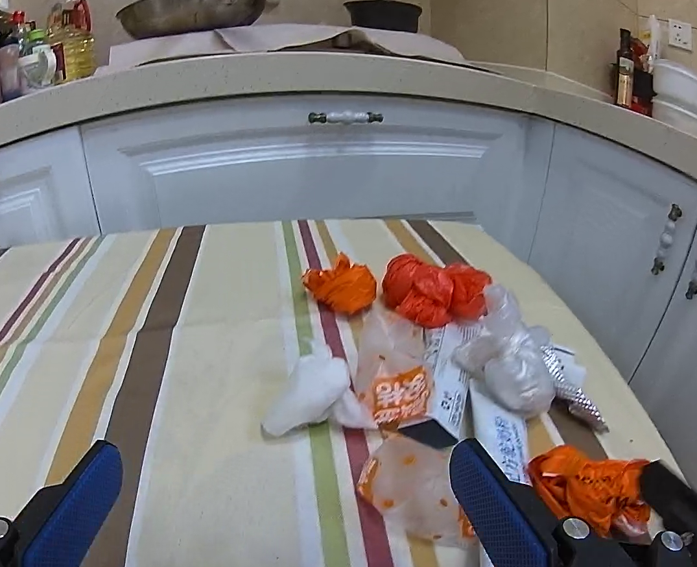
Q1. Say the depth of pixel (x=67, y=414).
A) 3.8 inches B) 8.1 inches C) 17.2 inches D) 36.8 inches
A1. B

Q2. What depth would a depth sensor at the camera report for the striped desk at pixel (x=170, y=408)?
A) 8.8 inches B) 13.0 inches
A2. A

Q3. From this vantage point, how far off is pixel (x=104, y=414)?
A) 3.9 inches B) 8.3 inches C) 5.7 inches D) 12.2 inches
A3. B

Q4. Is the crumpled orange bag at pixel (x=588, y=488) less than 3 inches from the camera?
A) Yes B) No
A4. B

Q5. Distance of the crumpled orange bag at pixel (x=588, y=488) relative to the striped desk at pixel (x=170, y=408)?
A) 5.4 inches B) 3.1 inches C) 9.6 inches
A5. C

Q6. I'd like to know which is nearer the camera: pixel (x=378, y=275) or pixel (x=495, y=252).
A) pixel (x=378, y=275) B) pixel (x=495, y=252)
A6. A

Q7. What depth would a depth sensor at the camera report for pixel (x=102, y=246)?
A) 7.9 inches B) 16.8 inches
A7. B

